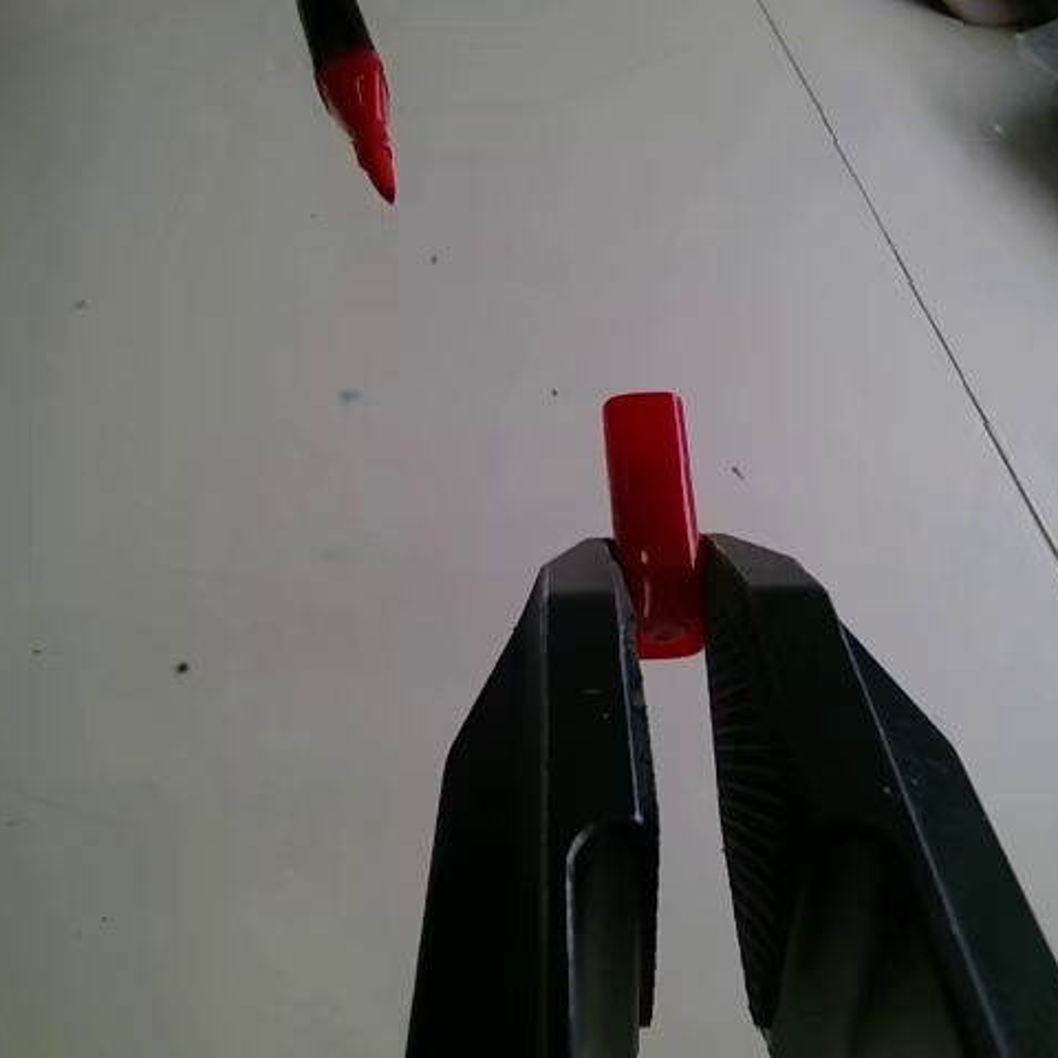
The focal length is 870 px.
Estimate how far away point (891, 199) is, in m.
0.309
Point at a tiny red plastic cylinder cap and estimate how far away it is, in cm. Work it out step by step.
Pixel: (644, 428)
Endpoints: (638, 392), (672, 657)
Size in pixels = sqrt((672 - 638)^2 + (657 - 392)^2) = 267 px
Real size ≈ 3.2 cm
Depth = focal length * real size / size in pixels = 870 * 3.2 / 267 = 10.4 cm
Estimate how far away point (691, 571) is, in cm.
9.6
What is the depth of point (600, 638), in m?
0.072
